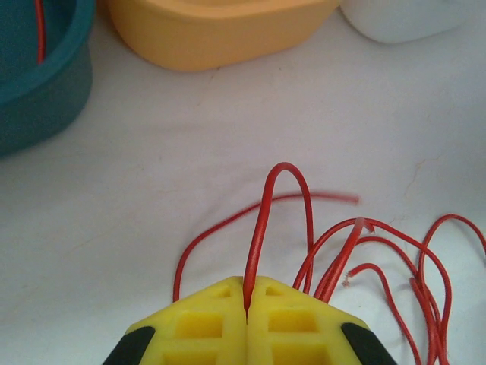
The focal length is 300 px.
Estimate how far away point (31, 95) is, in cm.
9.9
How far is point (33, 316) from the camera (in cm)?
13.6
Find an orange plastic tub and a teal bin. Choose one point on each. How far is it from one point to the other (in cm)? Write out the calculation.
Orange plastic tub: at (179, 34), depth: about 13.8 cm
Teal bin: at (44, 95), depth: about 10.7 cm
Offset across the image: about 5.6 cm
Depth offset = 13.8 - 10.7 = 3.1 cm
Straight-line distance = sqrt(offset across the image^2 + depth offset^2) = sqrt(5.6^2 + 3.1^2) = 6.4 cm
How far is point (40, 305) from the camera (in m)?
0.138
